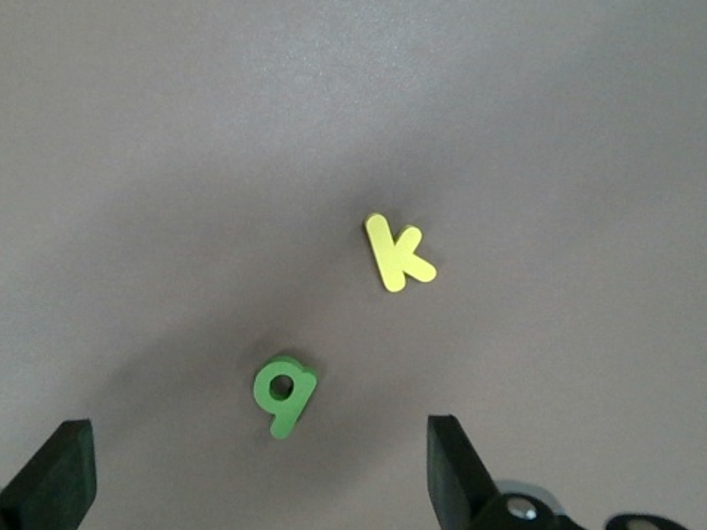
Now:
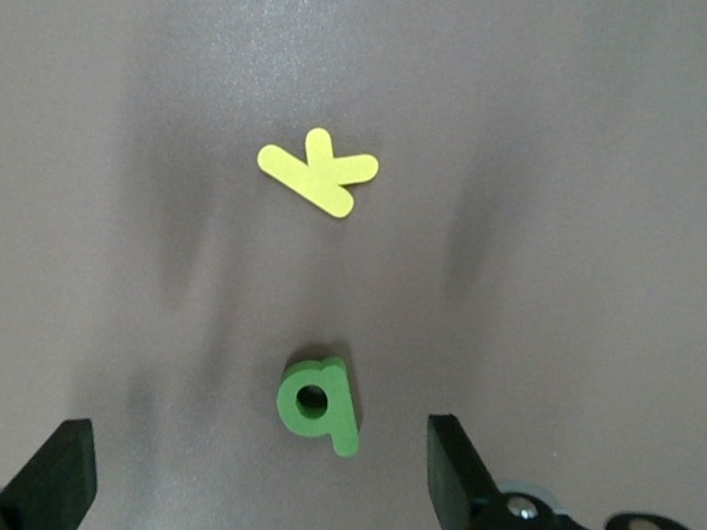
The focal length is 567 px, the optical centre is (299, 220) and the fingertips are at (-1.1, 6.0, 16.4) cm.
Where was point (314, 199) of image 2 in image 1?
[383, 268]
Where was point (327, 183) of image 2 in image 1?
[397, 265]
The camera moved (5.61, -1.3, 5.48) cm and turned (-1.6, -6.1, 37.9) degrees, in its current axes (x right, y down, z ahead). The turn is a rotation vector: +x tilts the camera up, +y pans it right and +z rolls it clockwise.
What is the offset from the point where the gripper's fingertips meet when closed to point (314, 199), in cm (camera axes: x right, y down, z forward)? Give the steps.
Match in image 1: (383, 268)
Lens distortion: small
Without the rotation = (383, 268) rotated by (1.6, 6.1, -37.9) degrees = (449, 172)
Disparity in x = 449 - 314 = 135 px
Pixels from centre = 449 - 299 = 150 px
Depth = (focal length · move right - pixels from centre · move ahead) / disparity = (567 · 5.61 - 150 · 5.48) / 135 = (3180.87 - 822) / 135 = 2358.87 / 135 = 17.5 cm
Right of the camera = (x - centre x) · depth / focal length = (314 - 299) · 17.5 / 567 = 0.5 cm
Down from the camera = (y - centre y) · depth / focal length = (199 - 220) · 17.5 / 567 = -0.6 cm
Offset = (right, down, depth) - fingertips = (0.5, -0.6, 17.5) - (-1.1, 6.0, 16.4) = (1.6, -6.6, 1.1) cm
Would the fingertips close on that exact spot? no
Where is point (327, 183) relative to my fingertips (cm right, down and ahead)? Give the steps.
Match in image 1: (397, 265)
Lens distortion: small
Without the rotation = (397, 265) rotated by (1.6, 6.1, -37.9) degrees = (458, 160)
Disparity in x = 458 - 327 = 131 px
Pixels from centre = 458 - 299 = 159 px
Depth = (focal length · move right - pixels from centre · move ahead) / disparity = (567 · 5.61 - 159 · 5.48) / 131 = (3180.87 - 871.32) / 131 = 2309.55 / 131 = 17.6 cm
Right of the camera = (x - centre x) · depth / focal length = (327 - 299) · 17.6 / 567 = 0.9 cm
Down from the camera = (y - centre y) · depth / focal length = (183 - 220) · 17.6 / 567 = -1.1 cm
Offset = (right, down, depth) - fingertips = (0.9, -1.1, 17.6) - (-1.1, 6.0, 16.4) = (2.0, -7.1, 1.2) cm
Would the fingertips close on that exact spot? no
